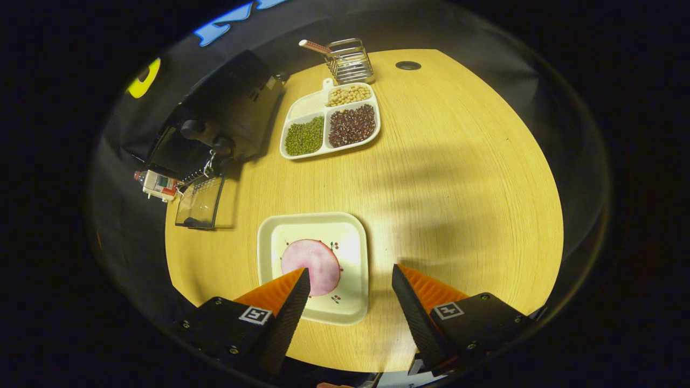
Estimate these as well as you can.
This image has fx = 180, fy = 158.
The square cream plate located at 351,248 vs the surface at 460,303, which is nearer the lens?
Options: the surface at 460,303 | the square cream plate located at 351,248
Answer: the surface at 460,303
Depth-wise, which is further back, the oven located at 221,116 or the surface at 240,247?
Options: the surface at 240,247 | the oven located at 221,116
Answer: the surface at 240,247
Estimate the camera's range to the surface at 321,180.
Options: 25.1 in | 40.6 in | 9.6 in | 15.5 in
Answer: 9.6 in
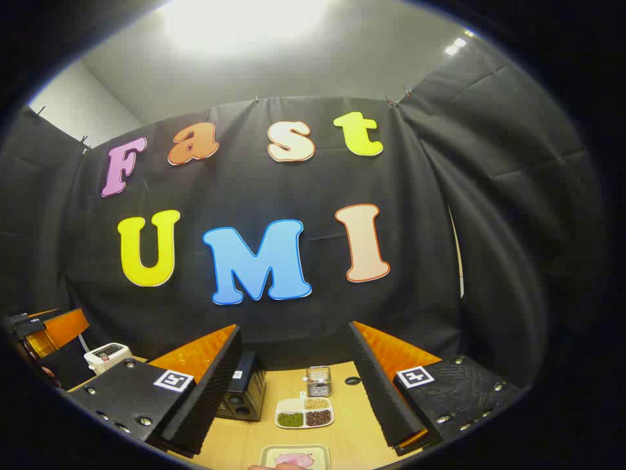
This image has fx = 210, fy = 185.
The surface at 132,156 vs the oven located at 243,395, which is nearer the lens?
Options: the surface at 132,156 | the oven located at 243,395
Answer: the oven located at 243,395
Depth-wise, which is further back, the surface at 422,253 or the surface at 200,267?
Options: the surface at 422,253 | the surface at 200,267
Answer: the surface at 422,253
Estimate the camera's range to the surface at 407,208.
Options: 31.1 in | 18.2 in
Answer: 31.1 in
